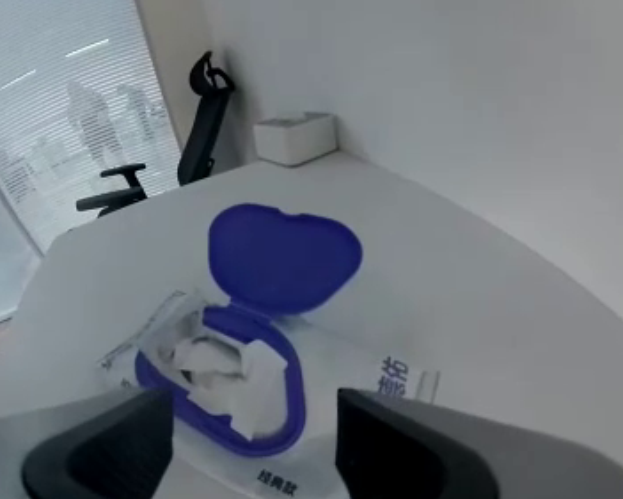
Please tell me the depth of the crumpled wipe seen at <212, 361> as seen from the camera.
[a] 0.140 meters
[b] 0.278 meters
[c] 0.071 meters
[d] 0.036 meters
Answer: a
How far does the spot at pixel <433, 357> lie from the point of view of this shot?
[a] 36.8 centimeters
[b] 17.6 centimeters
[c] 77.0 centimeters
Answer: b
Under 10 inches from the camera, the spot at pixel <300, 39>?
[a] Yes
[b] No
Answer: b
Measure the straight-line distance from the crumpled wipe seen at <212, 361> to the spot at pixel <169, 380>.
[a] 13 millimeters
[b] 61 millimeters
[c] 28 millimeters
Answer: c
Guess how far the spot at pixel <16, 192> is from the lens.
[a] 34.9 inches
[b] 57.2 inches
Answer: a
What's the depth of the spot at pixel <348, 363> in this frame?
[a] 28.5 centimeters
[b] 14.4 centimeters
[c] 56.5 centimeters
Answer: b
